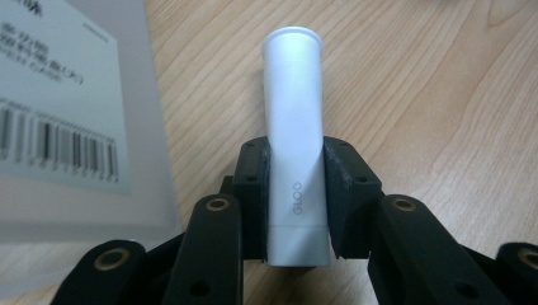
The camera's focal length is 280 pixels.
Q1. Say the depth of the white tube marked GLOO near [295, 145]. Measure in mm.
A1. The white tube marked GLOO near [295, 145] sits about 89 mm away.

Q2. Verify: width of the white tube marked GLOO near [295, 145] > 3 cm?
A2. No.

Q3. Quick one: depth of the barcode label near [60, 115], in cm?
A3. Around 5.9 cm.

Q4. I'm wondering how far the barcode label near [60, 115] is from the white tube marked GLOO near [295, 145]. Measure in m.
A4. roughly 0.062 m

